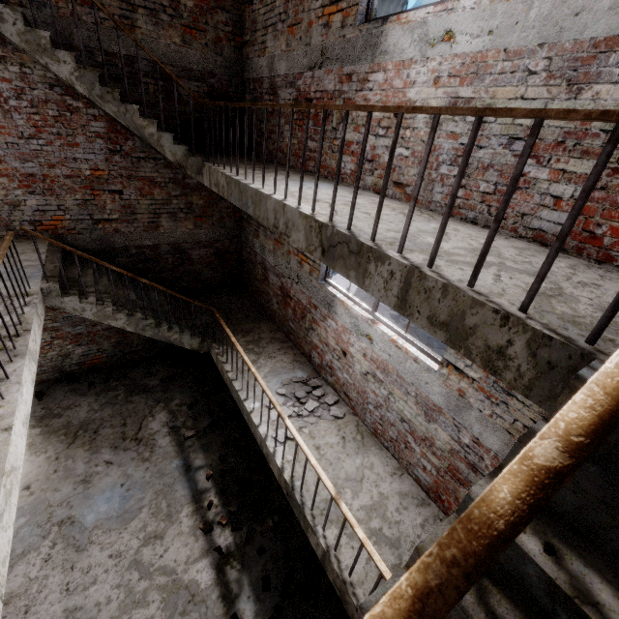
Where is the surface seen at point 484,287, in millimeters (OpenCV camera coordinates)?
(932, -116, 1652)

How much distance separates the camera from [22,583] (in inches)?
170

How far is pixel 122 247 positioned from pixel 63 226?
107 centimetres

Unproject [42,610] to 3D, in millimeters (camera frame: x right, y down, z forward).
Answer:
(-3558, 4008, 4117)

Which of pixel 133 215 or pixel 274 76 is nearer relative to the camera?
pixel 274 76

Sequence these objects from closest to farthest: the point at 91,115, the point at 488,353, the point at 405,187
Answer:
the point at 488,353 → the point at 405,187 → the point at 91,115

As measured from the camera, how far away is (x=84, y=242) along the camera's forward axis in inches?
257

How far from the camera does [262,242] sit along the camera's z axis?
7.25 meters

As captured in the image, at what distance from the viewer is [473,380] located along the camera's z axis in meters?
3.36

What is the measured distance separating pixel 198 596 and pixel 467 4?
7632mm

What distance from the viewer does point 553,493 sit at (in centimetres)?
50

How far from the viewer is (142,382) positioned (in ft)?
25.5

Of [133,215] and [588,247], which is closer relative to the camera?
[588,247]

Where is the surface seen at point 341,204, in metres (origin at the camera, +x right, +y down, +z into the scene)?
(0.33, -1.08, 3.18)

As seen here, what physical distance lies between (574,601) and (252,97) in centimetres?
781

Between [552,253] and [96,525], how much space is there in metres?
6.92

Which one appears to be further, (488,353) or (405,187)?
(405,187)

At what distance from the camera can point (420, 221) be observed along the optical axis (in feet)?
9.52

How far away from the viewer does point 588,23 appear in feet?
7.04

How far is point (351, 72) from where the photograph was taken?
4.03m

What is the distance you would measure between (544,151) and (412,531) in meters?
4.28

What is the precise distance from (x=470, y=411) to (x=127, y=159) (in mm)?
7414

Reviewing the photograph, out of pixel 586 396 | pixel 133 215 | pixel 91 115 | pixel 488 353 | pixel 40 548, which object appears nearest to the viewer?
pixel 586 396
